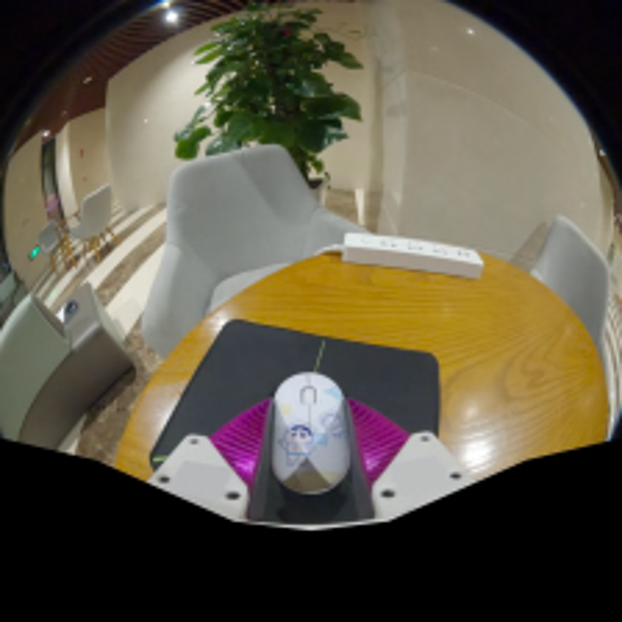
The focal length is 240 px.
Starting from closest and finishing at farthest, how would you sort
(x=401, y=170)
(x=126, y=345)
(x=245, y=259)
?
(x=401, y=170), (x=245, y=259), (x=126, y=345)

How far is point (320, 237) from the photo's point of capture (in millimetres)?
822

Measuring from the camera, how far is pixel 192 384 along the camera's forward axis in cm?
22.3

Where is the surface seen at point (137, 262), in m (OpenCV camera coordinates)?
(-1.777, -0.488, 1.975)

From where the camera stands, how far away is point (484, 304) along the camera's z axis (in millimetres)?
292

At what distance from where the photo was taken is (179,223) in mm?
722

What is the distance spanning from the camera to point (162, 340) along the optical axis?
1.578ft

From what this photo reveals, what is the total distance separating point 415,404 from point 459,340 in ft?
0.35

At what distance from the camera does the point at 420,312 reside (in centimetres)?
28.7

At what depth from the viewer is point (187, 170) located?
2.240ft

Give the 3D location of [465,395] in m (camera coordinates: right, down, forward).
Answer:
(0.157, 0.087, 0.200)

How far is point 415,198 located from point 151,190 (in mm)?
4636

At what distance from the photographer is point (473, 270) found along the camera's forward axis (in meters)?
0.33

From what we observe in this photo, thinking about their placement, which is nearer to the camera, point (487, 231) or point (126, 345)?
point (487, 231)

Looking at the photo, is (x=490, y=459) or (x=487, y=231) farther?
(x=487, y=231)

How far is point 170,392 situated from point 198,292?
0.56 meters

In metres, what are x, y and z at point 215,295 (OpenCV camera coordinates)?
(-0.329, -0.050, 0.787)

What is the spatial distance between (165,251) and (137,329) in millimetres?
973

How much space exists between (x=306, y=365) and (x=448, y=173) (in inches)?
30.33

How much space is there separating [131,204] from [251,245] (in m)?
4.75

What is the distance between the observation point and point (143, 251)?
2.14m

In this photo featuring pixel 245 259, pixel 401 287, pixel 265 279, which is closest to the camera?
pixel 401 287

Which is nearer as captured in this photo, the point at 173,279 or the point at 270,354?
the point at 270,354
